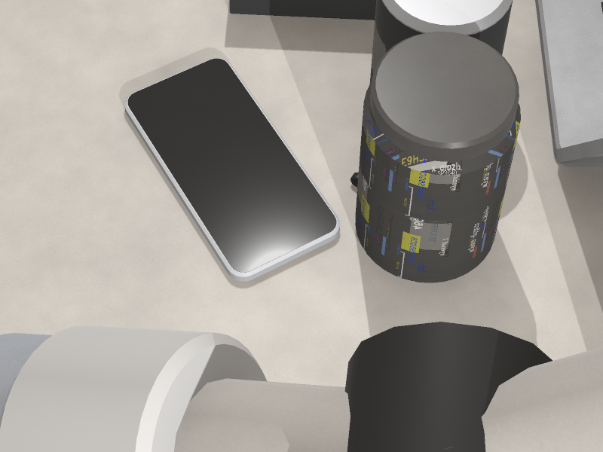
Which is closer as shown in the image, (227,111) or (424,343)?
(424,343)

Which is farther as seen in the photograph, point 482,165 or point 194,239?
point 194,239

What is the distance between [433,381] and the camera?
14.27 inches

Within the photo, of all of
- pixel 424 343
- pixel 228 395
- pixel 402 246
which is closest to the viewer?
pixel 424 343

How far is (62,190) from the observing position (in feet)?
2.823

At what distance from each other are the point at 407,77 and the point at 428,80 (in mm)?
11

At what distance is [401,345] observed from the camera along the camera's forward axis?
0.372 meters

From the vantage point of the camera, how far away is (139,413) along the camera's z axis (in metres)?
0.390

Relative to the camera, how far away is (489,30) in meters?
0.796

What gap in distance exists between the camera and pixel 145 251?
839 mm

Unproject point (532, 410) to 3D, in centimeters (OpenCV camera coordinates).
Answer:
(5.5, 4.3, 35.2)

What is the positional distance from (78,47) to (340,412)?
22.88 inches

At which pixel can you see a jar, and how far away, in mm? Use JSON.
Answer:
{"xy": [436, 155], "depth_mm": 727}

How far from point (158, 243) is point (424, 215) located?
163 mm

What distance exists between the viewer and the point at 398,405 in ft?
1.190

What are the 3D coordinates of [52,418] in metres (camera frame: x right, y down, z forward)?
(-0.067, 0.052, 0.404)

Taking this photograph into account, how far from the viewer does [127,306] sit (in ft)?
2.689

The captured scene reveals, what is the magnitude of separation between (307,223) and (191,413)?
17.54 inches
